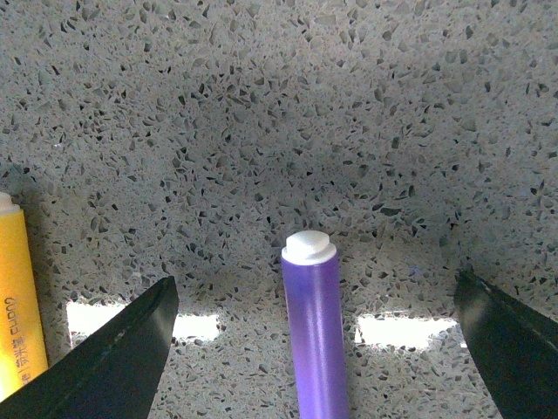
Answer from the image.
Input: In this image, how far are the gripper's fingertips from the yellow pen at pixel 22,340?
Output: about 0.088 meters
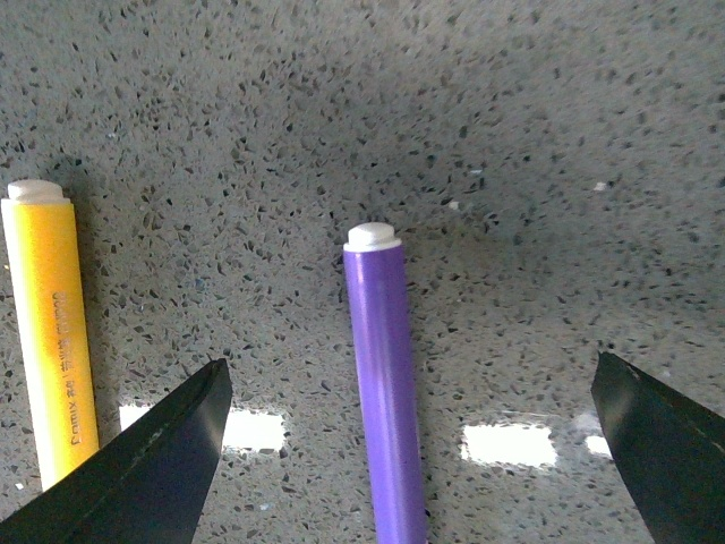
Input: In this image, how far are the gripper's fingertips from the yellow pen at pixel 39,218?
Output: about 0.102 meters
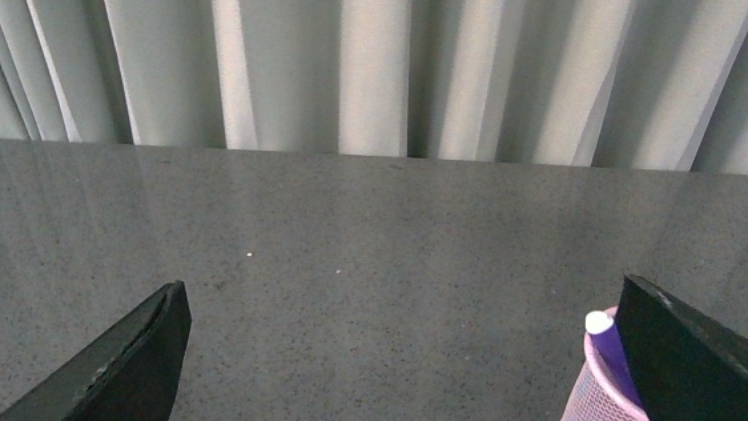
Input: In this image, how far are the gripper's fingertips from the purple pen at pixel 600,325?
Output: about 0.234 meters
